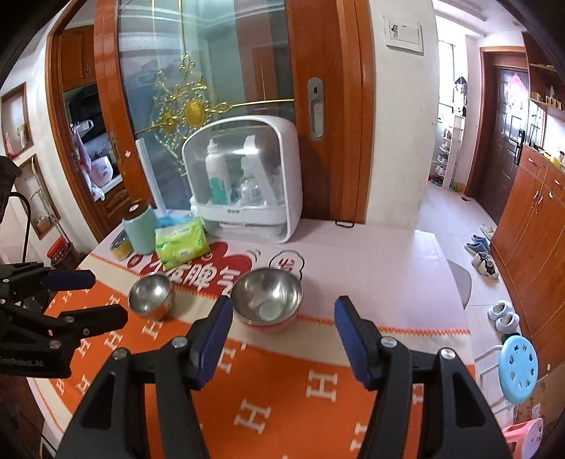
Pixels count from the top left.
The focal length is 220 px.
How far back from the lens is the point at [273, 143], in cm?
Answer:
39.9
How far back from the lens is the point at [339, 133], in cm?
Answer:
45.4
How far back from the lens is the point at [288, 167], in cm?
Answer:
41.6
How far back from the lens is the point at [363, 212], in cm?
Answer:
55.9
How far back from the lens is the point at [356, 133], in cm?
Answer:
43.3
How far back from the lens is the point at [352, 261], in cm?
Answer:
47.0
